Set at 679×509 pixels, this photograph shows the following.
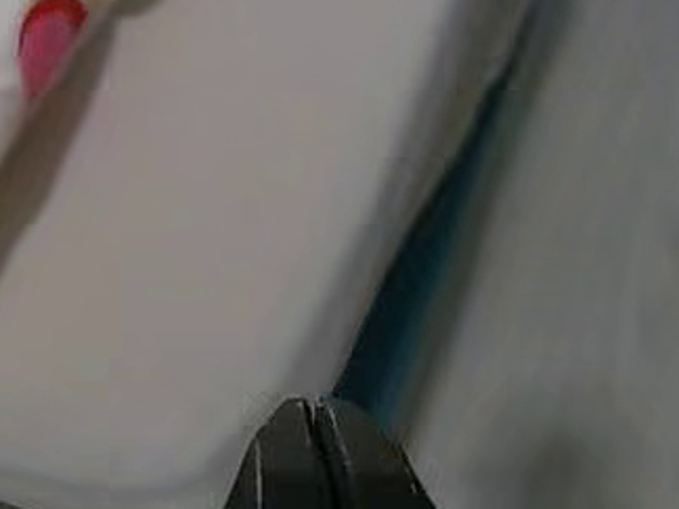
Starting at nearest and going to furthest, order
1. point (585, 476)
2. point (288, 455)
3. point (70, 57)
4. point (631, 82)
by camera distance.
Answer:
point (288, 455) → point (70, 57) → point (585, 476) → point (631, 82)

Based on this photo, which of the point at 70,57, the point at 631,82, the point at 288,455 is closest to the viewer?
the point at 288,455

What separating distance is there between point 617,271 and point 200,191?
1.776ft

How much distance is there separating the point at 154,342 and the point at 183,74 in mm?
114

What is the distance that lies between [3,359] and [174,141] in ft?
0.372

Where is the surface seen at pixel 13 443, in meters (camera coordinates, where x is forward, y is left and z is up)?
(0.322, 0.130, -0.075)

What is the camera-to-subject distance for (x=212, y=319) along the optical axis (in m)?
0.342

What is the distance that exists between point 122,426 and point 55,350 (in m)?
0.040

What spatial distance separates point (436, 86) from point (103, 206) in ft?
0.538

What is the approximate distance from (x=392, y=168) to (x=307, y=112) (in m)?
0.046

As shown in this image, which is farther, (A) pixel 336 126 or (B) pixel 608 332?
(B) pixel 608 332

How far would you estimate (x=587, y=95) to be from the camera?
34.31 inches

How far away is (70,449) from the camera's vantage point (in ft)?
1.066

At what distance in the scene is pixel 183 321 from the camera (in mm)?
339

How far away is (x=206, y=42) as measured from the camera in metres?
0.363

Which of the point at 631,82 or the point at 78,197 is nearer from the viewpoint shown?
the point at 78,197

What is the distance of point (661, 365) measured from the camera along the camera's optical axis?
0.745 metres

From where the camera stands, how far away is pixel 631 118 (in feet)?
2.849

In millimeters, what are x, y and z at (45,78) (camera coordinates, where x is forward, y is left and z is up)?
(318, 112, 67)

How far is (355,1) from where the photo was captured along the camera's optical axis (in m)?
0.382

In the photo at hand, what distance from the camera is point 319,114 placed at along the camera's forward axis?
370 millimetres

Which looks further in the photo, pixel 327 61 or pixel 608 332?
pixel 608 332

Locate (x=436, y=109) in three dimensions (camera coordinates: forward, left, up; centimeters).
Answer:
(42.0, -4.6, 6.9)
